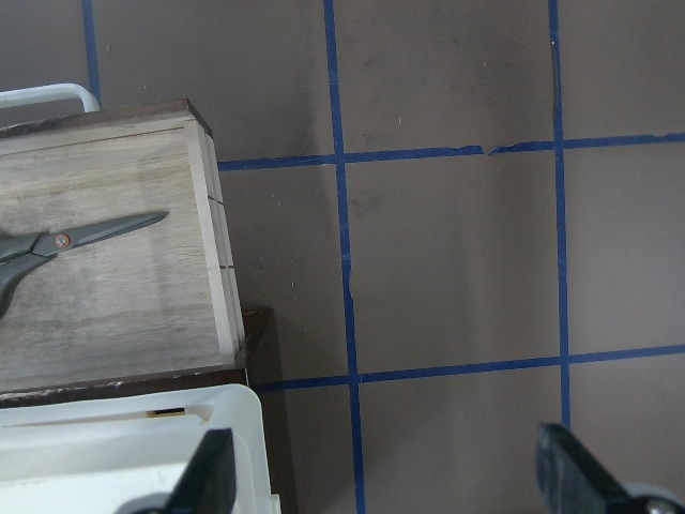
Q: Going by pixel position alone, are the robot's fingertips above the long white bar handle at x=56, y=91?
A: no
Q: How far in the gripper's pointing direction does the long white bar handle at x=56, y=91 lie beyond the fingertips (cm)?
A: 21.8
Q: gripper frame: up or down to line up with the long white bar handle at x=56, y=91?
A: up
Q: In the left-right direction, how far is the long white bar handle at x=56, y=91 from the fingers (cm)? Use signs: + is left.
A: 22.6
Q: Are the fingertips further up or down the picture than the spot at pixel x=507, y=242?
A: down
